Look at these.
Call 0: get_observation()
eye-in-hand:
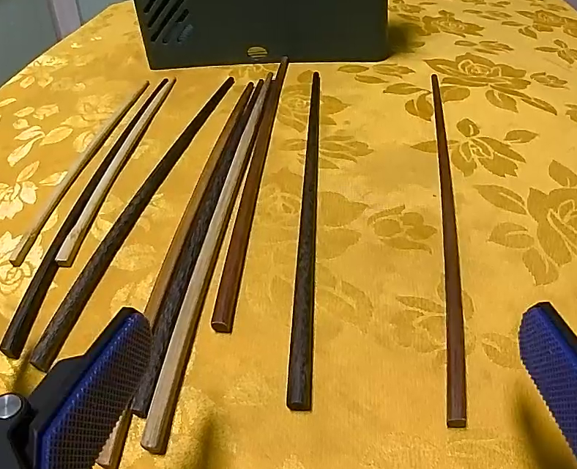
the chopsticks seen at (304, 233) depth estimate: 20.4 cm.
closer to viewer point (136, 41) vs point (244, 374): Point (244, 374).
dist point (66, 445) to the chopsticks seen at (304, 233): 14.8 cm.
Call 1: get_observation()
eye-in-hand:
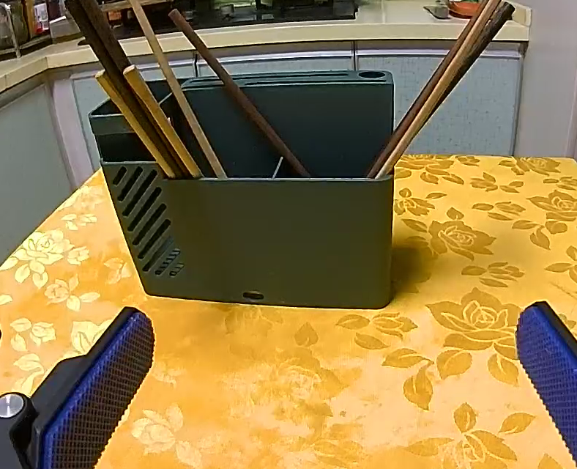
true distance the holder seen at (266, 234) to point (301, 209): 3.4 cm.
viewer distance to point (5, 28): 108.3 cm.
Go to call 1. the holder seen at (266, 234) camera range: 31.6 cm.
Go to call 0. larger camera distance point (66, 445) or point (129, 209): Point (129, 209).
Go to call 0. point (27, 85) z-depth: 39.4 cm.
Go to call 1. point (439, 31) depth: 85.6 cm.
